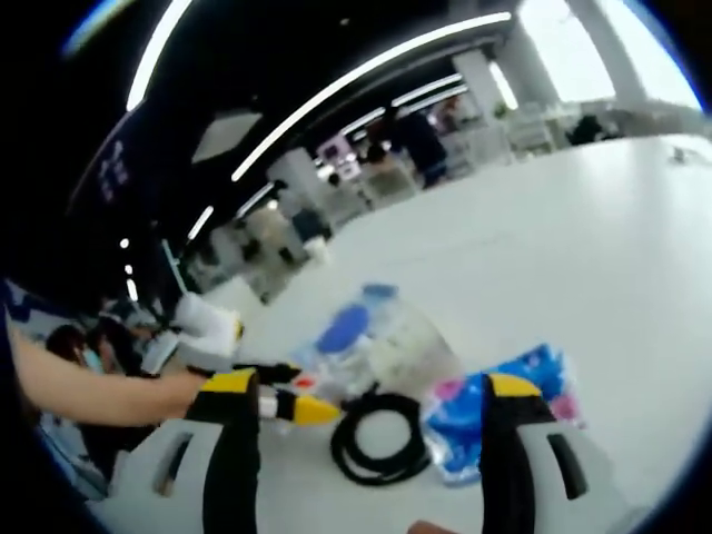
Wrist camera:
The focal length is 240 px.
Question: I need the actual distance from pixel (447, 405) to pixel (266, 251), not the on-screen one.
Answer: ~511.1cm

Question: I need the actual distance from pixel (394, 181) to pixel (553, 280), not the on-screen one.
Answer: ~218.1cm

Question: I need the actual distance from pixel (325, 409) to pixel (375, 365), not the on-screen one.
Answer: ~7.2cm

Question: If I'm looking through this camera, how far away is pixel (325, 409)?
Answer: ~20.8cm

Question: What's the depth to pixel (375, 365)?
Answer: ~23.8cm

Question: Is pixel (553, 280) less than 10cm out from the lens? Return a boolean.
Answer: false

